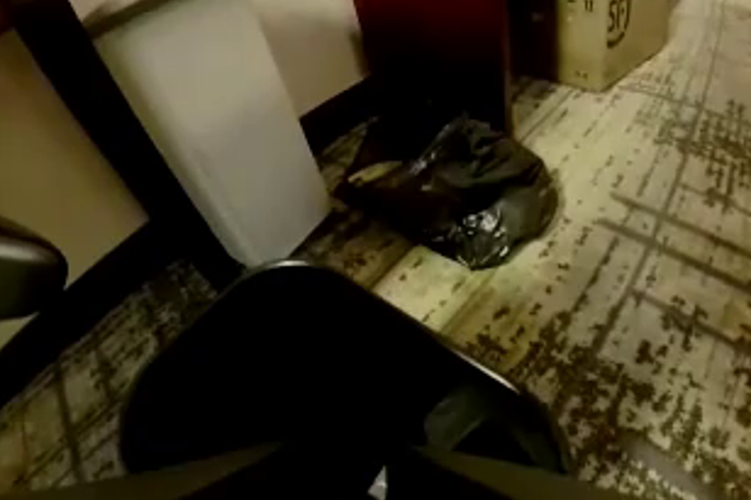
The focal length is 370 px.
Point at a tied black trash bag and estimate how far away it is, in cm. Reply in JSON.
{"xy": [471, 191], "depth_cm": 58.1}
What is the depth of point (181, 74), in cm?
47.4
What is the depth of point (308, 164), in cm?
73.2
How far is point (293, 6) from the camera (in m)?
0.800
